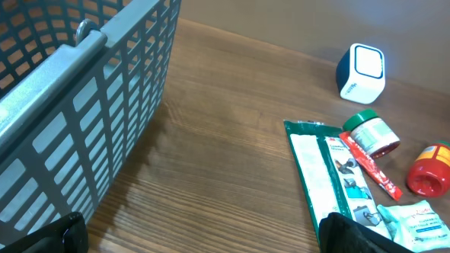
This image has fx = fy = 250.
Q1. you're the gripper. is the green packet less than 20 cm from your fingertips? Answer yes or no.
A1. no

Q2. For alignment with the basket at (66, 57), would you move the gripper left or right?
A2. The answer is left.

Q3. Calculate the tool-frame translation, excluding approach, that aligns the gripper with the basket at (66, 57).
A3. It's 7.1 cm to the left and 5.4 cm up in the gripper's frame.

